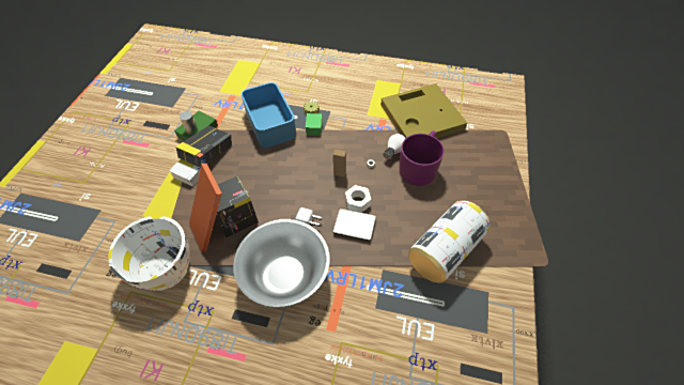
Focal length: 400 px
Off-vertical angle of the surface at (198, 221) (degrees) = 26
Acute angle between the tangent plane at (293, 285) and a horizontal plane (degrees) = 2
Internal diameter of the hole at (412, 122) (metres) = 0.026
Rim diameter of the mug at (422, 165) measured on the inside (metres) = 0.068
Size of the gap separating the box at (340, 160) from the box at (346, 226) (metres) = 0.074
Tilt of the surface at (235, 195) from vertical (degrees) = 90
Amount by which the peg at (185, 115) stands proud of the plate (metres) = 0.039
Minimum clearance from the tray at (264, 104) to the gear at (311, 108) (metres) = 0.035
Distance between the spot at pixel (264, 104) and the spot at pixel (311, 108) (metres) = 0.101
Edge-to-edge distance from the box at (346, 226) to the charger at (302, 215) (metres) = 0.024
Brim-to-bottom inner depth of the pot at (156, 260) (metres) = 0.061
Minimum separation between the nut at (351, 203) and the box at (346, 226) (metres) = 0.006
